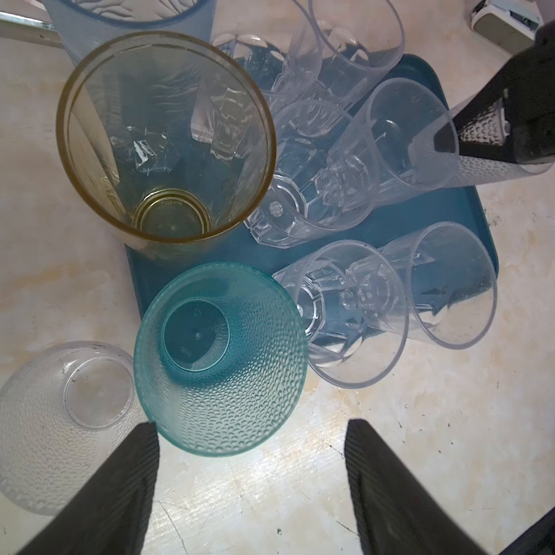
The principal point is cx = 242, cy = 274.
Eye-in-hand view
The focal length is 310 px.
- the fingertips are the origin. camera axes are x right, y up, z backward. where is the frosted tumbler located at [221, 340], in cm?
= (-2.1, -0.4, -15.1)
